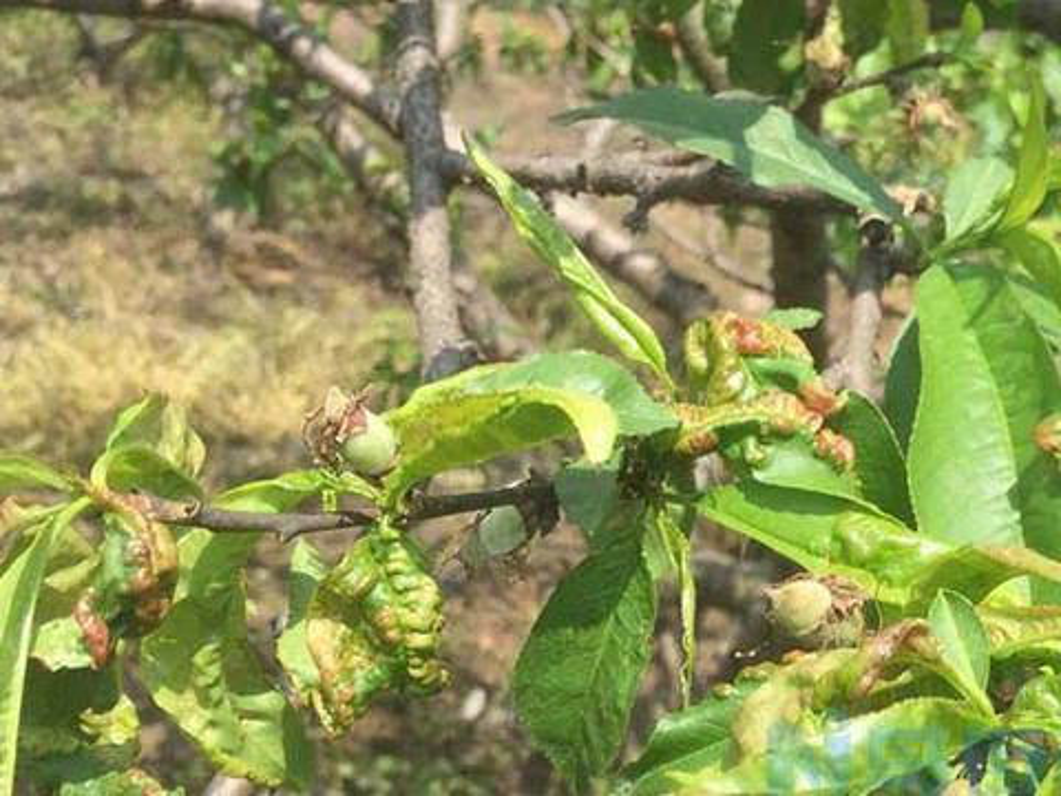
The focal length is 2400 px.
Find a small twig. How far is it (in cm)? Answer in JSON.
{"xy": [337, 518], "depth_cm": 45.5}
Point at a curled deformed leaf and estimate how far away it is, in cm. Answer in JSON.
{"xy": [374, 629], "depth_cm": 44.9}
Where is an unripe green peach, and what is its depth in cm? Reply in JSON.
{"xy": [370, 447], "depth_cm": 44.7}
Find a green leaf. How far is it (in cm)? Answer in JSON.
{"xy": [748, 142], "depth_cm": 57.5}
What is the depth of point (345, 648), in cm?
45.5
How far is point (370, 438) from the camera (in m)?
0.447
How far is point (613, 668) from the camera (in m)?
0.475
